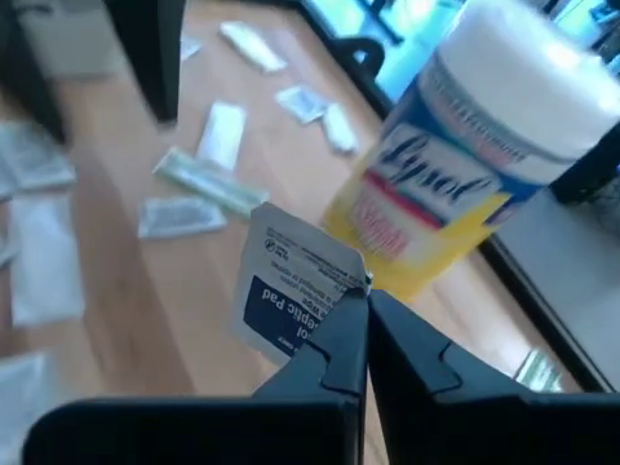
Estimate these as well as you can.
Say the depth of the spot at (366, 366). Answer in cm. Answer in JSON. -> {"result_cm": 7.2}
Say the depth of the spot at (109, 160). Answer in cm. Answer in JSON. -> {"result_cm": 32.4}
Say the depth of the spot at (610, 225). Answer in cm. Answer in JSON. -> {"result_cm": 283.7}
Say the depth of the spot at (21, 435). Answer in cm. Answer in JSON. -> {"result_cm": 20.7}
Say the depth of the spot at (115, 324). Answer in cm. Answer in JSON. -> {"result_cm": 25.5}
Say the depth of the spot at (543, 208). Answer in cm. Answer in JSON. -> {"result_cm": 257.7}
